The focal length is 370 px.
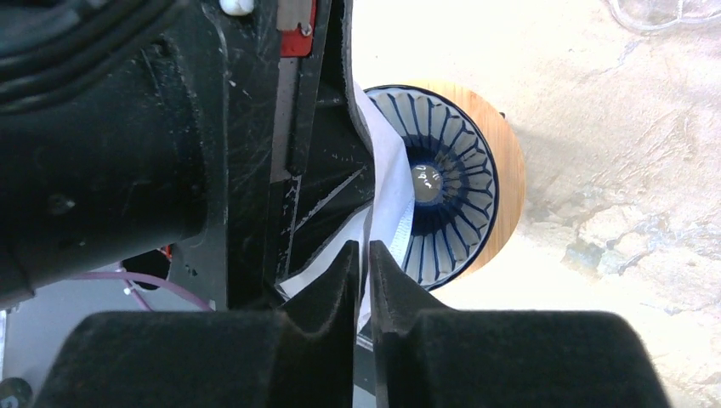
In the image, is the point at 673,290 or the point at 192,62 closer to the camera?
the point at 192,62

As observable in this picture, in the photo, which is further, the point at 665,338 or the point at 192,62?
the point at 665,338

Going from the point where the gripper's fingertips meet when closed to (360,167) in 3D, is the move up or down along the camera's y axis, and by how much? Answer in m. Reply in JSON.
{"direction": "up", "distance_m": 0.031}

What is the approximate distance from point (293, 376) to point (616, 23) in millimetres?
317

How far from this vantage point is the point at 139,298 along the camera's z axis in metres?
0.467

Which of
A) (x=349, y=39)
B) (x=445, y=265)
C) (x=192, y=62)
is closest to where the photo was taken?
(x=192, y=62)

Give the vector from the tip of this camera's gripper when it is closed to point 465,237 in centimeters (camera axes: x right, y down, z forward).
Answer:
(4.6, -0.3, 1.9)

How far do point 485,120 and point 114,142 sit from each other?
17.4cm

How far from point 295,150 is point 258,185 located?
0.039ft

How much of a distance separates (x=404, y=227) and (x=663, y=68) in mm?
228

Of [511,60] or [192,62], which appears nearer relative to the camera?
[192,62]

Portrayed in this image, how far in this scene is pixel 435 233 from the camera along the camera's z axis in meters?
0.191

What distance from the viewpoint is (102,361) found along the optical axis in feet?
0.102

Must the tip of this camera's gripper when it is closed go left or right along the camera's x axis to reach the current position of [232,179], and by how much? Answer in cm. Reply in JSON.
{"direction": "left", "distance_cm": 2.4}

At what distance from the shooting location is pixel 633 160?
26.2cm

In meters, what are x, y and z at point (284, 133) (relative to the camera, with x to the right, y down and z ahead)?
(-0.018, -0.016, 0.078)

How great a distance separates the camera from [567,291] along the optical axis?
289 mm

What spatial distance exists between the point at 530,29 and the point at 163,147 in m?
0.290

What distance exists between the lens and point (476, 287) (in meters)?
0.316

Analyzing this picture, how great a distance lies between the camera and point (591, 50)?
0.863 feet

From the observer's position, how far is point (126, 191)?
67mm

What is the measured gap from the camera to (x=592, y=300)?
283 millimetres

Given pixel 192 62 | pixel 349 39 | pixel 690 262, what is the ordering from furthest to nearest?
pixel 690 262
pixel 349 39
pixel 192 62

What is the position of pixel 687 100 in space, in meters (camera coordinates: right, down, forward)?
(0.216, -0.074, 0.246)

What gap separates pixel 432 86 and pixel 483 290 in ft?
0.613

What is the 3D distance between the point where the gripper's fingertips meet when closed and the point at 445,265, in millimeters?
43

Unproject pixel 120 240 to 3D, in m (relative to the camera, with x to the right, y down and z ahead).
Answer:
(-0.049, 0.006, 0.072)
